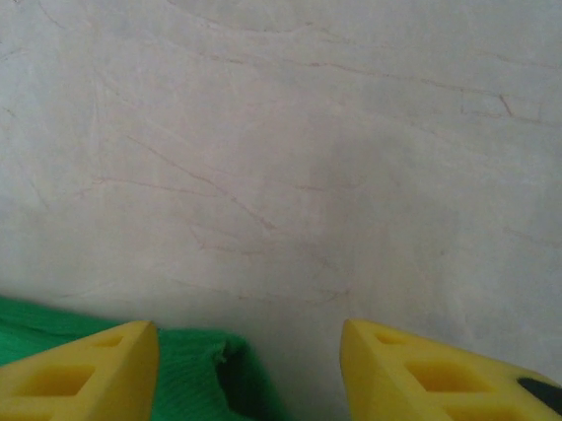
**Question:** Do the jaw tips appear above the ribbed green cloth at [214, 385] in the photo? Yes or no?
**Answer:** Yes.

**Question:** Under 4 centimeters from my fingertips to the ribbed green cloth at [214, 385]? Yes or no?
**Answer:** Yes.

